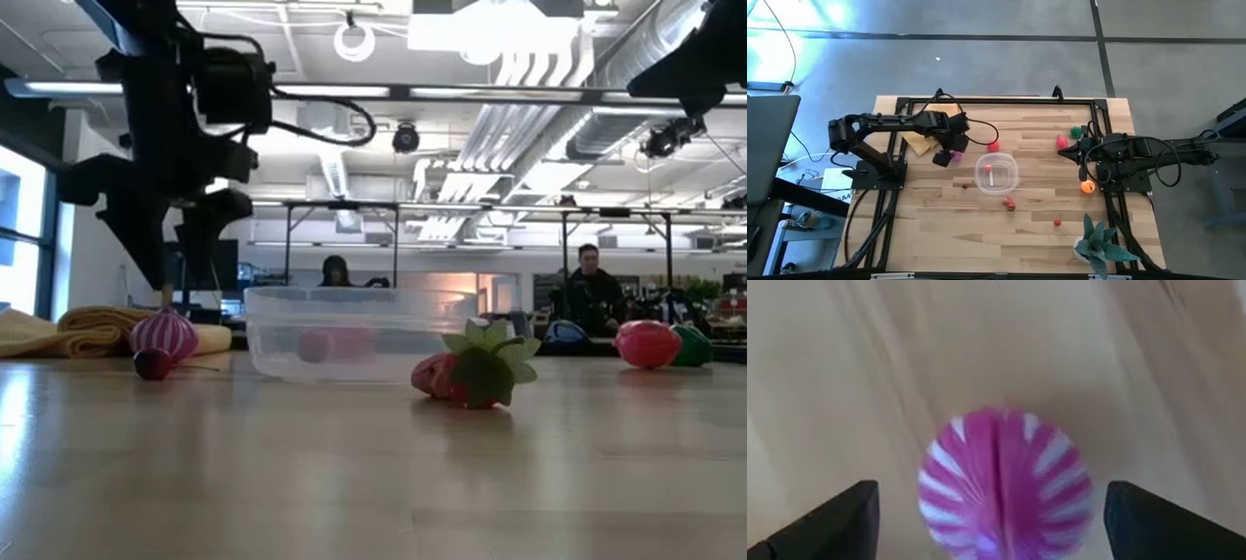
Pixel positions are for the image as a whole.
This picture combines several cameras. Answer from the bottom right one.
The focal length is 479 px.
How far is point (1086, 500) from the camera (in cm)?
13.2
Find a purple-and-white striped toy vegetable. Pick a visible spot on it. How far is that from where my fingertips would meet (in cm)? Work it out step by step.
Where the fingertips would meet: pixel (1004, 506), depth ≈ 11.0 cm
Purple-and-white striped toy vegetable: pixel (1003, 492), depth ≈ 12.4 cm
Ahead = object depth − fingertip depth = 12.4 − 11.0 = 1.4 cm
Right of the fingertips ≈ 0.1 cm
Down from the fingertips ≈ -0.1 cm
Total distance = √(ahead² + right² + down²) = √(1.4² + 0.1² + (-0.1)²) = 1.4 cm
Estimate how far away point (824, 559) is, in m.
0.072
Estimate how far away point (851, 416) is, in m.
0.172
